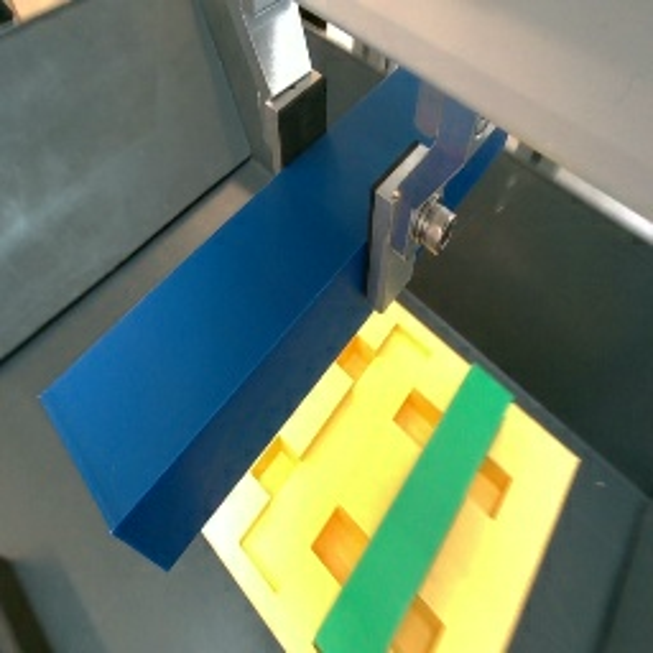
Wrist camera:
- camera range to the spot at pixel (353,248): 12.8 centimeters.
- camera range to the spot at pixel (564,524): 35.2 centimeters.
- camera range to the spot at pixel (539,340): 37.2 centimeters.
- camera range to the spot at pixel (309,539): 29.9 centimeters.
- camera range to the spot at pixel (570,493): 36.4 centimeters.
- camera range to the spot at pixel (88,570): 32.8 centimeters.
